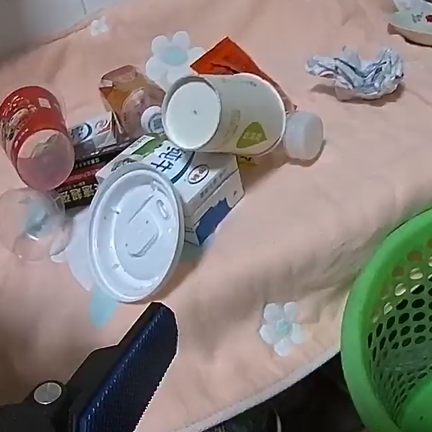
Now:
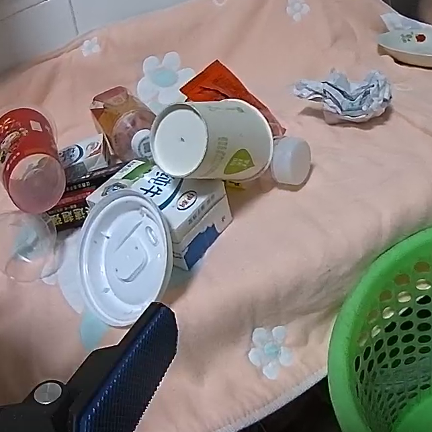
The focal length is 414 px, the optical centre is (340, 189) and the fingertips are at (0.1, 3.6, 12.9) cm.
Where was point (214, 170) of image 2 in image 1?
[227, 144]
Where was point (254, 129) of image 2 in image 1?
[267, 102]
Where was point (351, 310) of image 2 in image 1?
[364, 286]
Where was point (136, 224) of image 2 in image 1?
[147, 198]
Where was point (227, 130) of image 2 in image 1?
[240, 102]
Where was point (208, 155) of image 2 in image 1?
[220, 127]
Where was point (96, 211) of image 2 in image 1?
[105, 186]
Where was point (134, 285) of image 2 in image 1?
[145, 260]
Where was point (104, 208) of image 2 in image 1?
[114, 183]
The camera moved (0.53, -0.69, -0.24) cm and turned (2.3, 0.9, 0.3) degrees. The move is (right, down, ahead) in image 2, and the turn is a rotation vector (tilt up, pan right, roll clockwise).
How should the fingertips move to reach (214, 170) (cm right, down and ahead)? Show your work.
Match in image 1: (227, 144)
Lens distortion: small
With the camera's turn undone = (227, 144) rotated by (-2.3, -0.9, -0.3) degrees = (220, 161)
Parallax in y = 161 - 170 = -9 px, too small to triangulate
Depth: about 28.6 cm
Right of the camera: about -9.0 cm
Down from the camera: about -1.3 cm
From the fingertips = (right, down, depth) - fingertips = (-9.0, -1.3, 28.6) - (0.1, 3.6, 12.9) = (-9.1, -4.9, 15.7) cm
Would the fingertips close on that exact spot? no
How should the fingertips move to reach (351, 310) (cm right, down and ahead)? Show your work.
Match in image 1: (364, 286)
Lens distortion: small
With the camera's turn undone = (364, 286) rotated by (-2.3, -0.9, -0.3) degrees = (358, 304)
Parallax in x = 358 - 351 = 7 px, too small to triangulate
Depth: about 29.5 cm
Right of the camera: about 0.8 cm
Down from the camera: about 8.9 cm
From the fingertips = (right, down, depth) - fingertips = (0.8, 8.9, 29.5) - (0.1, 3.6, 12.9) = (0.7, 5.3, 16.6) cm
Would the fingertips close on that exact spot? no
